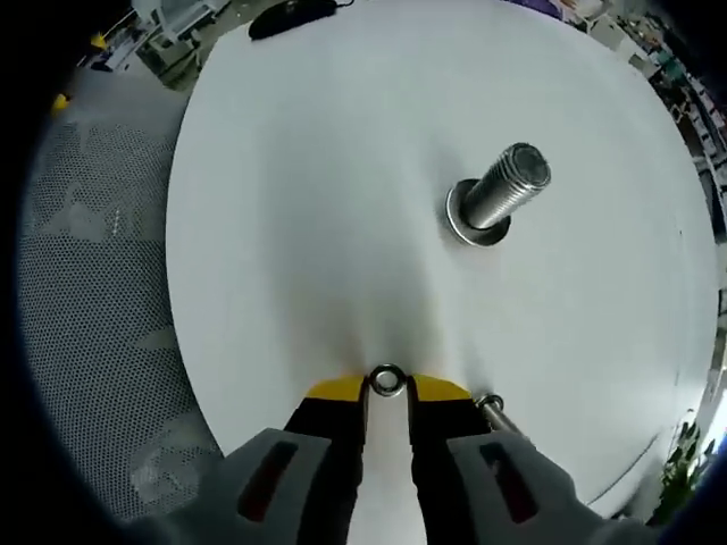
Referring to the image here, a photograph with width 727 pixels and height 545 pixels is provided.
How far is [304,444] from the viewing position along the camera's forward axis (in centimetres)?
5.3

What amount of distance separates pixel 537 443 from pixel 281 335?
19.8 cm

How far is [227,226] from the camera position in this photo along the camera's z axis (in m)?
0.133

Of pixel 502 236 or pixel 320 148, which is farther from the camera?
pixel 320 148

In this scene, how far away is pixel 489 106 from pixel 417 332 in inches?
6.72

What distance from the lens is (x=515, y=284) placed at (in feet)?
0.413

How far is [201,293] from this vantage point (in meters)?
0.130

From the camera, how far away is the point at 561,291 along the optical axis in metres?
0.125

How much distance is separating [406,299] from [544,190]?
0.122m

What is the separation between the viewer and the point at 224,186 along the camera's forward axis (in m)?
0.135

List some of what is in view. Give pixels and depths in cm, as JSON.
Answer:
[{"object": "small metal washer", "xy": [385, 382], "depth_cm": 12.1}, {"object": "threaded stud", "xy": [503, 191], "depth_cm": 7.5}]

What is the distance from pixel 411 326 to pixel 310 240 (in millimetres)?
73

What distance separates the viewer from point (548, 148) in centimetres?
13.3

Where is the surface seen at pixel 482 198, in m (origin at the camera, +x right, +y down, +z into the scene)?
(0.043, -0.031, 0.091)

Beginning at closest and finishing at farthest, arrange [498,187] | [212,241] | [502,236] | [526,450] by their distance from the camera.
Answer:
[526,450], [498,187], [502,236], [212,241]

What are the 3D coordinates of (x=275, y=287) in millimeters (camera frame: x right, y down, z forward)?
(-59, 8, 129)

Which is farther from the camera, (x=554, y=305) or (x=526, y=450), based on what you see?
(x=554, y=305)

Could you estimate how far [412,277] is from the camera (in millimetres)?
127
